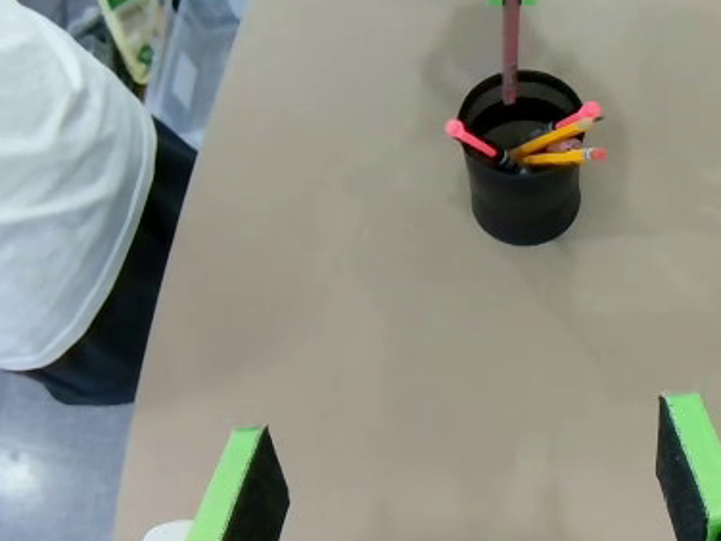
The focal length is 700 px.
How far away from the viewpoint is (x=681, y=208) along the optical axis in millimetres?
476

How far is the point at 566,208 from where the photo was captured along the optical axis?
467 millimetres

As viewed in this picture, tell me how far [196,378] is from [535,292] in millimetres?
260

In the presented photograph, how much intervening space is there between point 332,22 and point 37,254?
0.35 meters

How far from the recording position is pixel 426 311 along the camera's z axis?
1.624 ft

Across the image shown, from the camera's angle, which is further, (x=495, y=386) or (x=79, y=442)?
(x=79, y=442)

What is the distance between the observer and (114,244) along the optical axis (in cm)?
68.6

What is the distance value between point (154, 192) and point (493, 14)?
0.43 m

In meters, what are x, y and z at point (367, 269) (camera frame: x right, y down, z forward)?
(0.005, -0.001, 0.519)

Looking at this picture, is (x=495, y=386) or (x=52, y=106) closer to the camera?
(x=495, y=386)

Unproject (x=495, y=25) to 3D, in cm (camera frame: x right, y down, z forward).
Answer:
(11.7, -21.7, 58.3)

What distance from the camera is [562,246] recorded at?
48.9 cm

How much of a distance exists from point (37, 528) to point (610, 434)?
1.57 metres

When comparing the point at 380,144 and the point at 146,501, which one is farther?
the point at 380,144

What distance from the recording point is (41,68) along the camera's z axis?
580mm

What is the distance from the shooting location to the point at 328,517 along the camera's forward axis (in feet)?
1.49

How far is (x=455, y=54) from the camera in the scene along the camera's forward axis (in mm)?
580

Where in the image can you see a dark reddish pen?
[507,48]
